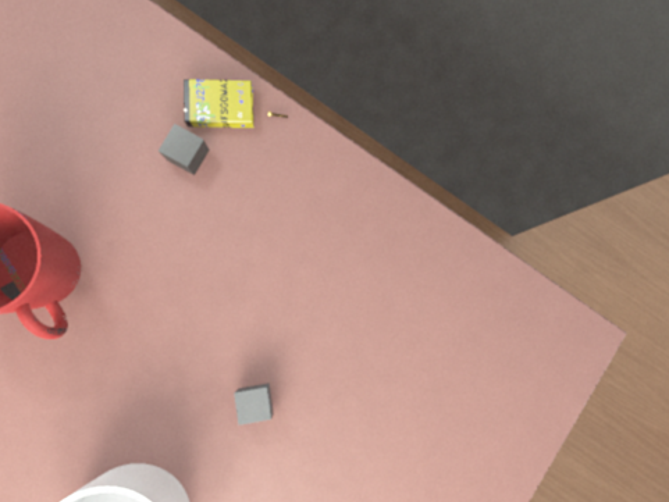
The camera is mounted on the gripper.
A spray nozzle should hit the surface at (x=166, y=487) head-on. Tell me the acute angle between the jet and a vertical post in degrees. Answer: 88
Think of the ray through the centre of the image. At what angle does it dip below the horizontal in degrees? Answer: 82
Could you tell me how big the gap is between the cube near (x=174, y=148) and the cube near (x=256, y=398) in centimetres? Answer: 20.1
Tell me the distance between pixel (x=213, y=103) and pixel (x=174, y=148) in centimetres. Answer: 5.7
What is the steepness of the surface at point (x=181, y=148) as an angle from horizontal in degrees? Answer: 0
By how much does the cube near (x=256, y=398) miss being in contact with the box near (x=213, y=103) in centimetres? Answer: 24.1
